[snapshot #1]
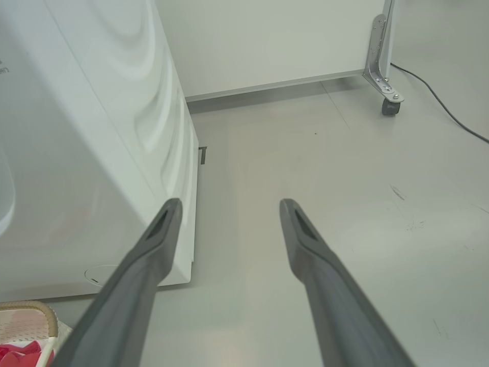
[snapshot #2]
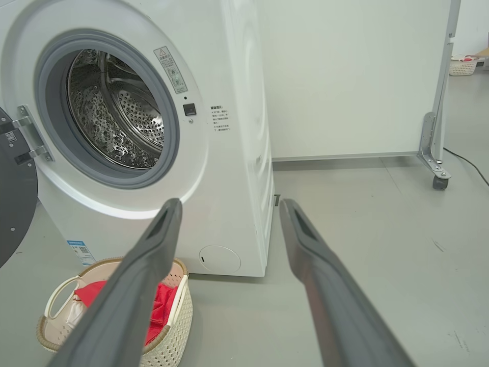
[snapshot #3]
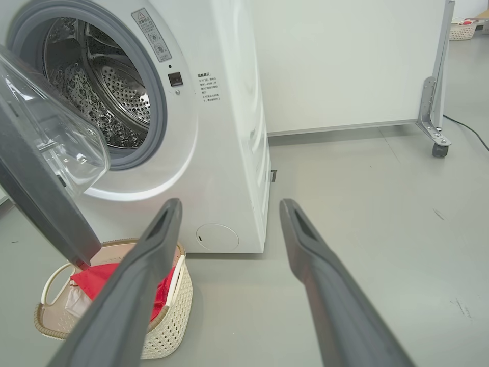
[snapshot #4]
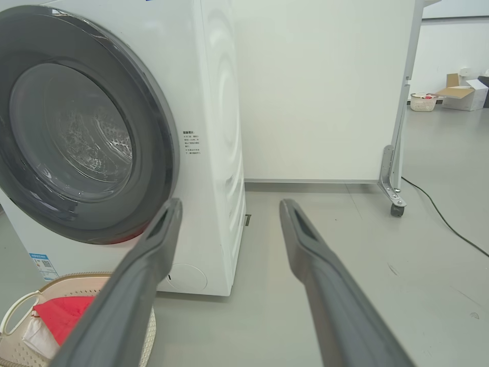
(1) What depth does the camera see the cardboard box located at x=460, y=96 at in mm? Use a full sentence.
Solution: The camera sees the cardboard box located at x=460, y=96 at a depth of 2766 mm.
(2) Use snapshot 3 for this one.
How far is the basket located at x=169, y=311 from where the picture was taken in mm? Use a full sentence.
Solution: The camera depth at the basket located at x=169, y=311 is 431 mm.
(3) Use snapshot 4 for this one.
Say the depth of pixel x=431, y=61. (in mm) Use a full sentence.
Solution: The camera depth at pixel x=431, y=61 is 2976 mm.
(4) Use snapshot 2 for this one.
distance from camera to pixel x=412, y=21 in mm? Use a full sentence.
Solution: The distance from the camera to pixel x=412, y=21 is 870 mm.
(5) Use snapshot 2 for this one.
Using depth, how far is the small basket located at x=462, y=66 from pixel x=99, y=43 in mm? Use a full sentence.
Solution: Going straight from the small basket located at x=462, y=66 to pixel x=99, y=43 covers 3448 mm.
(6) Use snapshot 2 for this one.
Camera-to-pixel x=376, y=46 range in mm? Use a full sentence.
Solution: Pixel x=376, y=46 lies at roughly 923 mm from the camera.
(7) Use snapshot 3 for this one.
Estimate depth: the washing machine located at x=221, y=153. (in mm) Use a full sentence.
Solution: By my estimate, the washing machine located at x=221, y=153 is 493 mm from the camera.
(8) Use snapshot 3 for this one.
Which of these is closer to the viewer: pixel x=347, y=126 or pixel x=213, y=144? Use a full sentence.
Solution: Pixel x=347, y=126 and pixel x=213, y=144 differ in depth, and the closer of them is pixel x=213, y=144.
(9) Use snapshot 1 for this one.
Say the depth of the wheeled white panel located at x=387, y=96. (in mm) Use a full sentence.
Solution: The camera is separated from the wheeled white panel located at x=387, y=96 by 785 mm.
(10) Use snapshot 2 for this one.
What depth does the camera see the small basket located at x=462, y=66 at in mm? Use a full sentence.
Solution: Seen from the camera, the small basket located at x=462, y=66 lies at a depth of 2685 mm.
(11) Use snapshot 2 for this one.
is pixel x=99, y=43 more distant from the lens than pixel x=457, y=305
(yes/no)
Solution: no
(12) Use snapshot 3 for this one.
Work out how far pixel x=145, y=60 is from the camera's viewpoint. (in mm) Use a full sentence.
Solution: The distance from the camera to pixel x=145, y=60 is 429 mm.
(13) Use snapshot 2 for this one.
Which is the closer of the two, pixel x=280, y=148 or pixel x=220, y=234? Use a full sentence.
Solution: Measured from the camera, the closer of pixel x=280, y=148 and pixel x=220, y=234 is pixel x=220, y=234.
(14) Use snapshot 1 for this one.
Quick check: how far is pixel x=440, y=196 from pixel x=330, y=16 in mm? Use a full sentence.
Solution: The distance from pixel x=440, y=196 to pixel x=330, y=16 is 565 mm.
